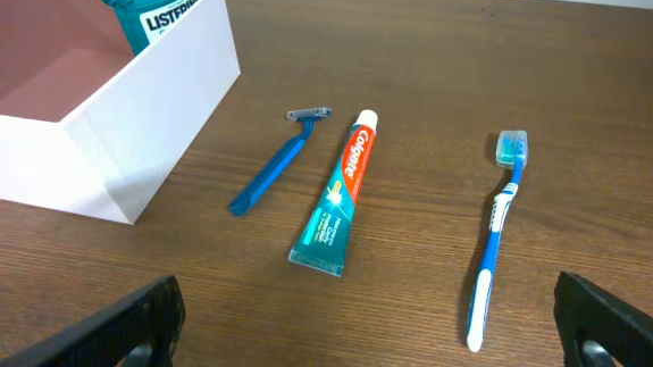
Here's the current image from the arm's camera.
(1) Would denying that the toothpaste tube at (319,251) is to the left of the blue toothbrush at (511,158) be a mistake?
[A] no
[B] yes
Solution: [B] yes
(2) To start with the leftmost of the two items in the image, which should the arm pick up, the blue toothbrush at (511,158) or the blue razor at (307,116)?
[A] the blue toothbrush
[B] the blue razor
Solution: [B] the blue razor
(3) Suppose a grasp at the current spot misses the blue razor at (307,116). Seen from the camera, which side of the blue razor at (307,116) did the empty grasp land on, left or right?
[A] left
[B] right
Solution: [B] right
